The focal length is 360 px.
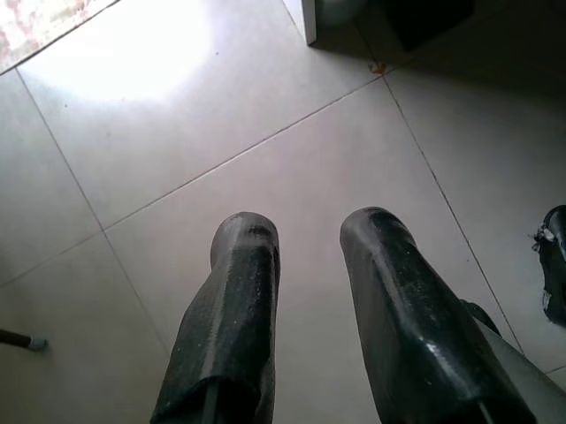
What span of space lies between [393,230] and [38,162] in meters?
0.796

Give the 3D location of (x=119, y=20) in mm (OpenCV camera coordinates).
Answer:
(-302, -342, 646)

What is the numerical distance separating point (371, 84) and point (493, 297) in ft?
1.362

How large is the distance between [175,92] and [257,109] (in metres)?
0.154

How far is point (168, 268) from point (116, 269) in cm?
10.7

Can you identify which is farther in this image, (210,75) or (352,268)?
(210,75)

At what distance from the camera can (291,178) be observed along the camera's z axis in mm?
635

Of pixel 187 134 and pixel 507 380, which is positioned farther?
pixel 187 134

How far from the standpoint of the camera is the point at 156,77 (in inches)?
25.50

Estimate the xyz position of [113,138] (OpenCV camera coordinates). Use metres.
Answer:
(-0.322, -0.133, 0.667)

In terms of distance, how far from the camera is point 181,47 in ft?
2.093

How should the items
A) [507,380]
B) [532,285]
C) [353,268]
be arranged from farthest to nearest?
[532,285] > [353,268] > [507,380]

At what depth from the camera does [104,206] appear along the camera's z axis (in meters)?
0.681

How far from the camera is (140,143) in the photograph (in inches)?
26.06

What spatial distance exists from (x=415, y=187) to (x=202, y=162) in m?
0.375

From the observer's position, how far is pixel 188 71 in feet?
2.102

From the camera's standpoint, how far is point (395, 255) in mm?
71

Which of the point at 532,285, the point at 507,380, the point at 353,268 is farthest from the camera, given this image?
the point at 532,285

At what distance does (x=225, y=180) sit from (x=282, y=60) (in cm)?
23.2

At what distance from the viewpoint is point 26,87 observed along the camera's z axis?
678mm

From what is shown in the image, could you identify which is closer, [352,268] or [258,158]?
[352,268]

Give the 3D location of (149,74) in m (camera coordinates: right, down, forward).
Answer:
(-0.248, -0.245, 0.649)

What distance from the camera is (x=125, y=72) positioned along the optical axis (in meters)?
0.653
